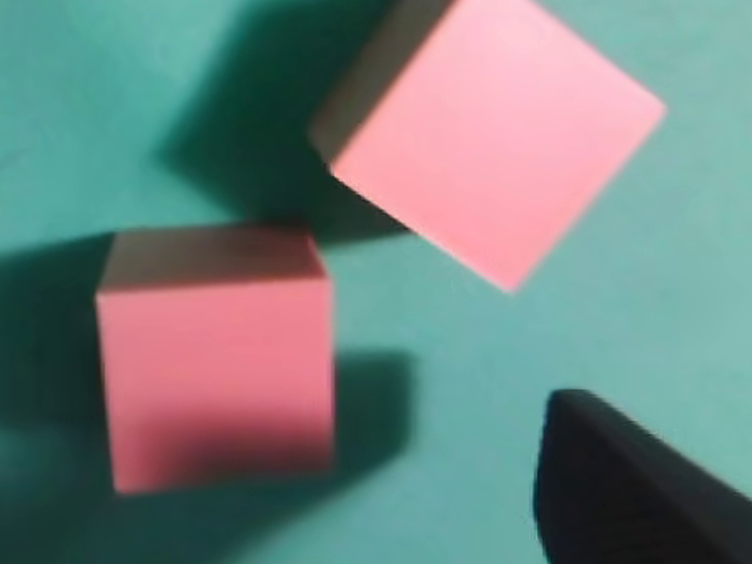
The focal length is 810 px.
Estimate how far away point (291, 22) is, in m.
0.126
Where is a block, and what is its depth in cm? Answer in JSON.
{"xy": [478, 120], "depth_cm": 10.4}
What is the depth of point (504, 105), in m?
0.103
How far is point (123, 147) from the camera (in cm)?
12.9
